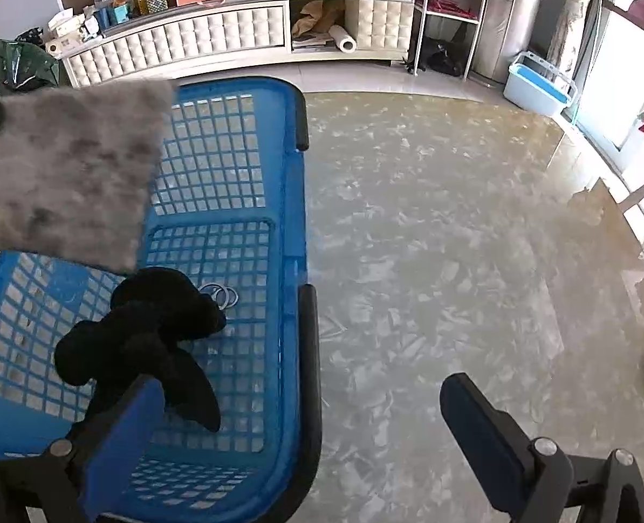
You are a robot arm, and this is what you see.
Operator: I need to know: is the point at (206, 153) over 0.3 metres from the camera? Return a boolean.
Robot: False
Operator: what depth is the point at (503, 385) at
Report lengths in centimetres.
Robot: It's about 21.8 centimetres away.
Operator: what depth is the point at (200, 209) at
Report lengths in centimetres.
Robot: Around 29.0 centimetres.
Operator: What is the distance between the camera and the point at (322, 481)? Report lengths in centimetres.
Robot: Maybe 18.0 centimetres.
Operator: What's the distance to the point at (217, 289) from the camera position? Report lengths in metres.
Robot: Estimated at 0.255 metres.
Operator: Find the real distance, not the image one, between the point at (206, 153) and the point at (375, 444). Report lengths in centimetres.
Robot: It's about 25.1 centimetres.
